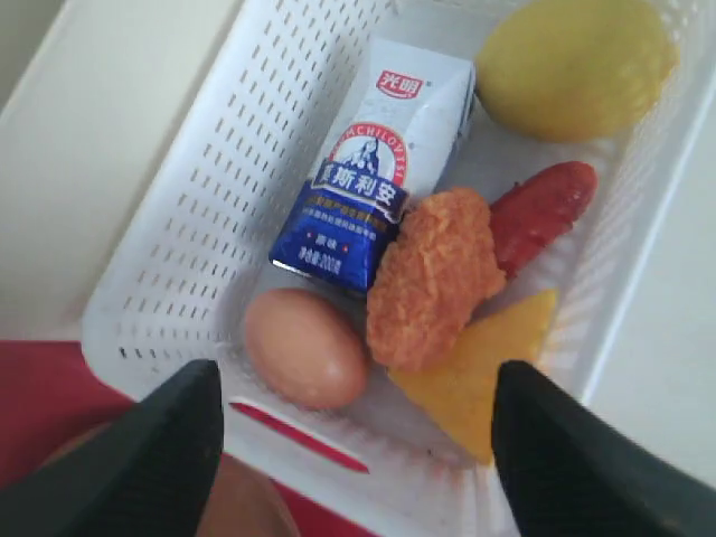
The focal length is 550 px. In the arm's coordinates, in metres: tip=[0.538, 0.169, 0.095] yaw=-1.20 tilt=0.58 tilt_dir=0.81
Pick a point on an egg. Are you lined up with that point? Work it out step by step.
Egg: at (307, 351)
Where the gripper would land: (415, 377)
Gap right in the picture ≈ -0.042 m
Gap up in the picture ≈ 0.009 m
Picture right, in the arm's axes = (cos(yaw), sin(yaw)) = (cos(-1.20), sin(-1.20)) = (0.362, -0.932)
Picture up, in the arm's axes = (-sin(yaw), cos(yaw)) = (0.932, 0.362)
Move = gap right · picture right + gap up · picture up = -0.042 · (0.362, -0.932) + 0.009 · (0.932, 0.362) = (-0.007, 0.042) m
Goal = tip + move = (0.538, 0.169) + (-0.007, 0.042) = (0.531, 0.211) m
Distance to move = √((-0.007)² + 0.042²) = 0.043 m
Lined up (within 0.02 m)? 0.043 ≥ 0.02, so no
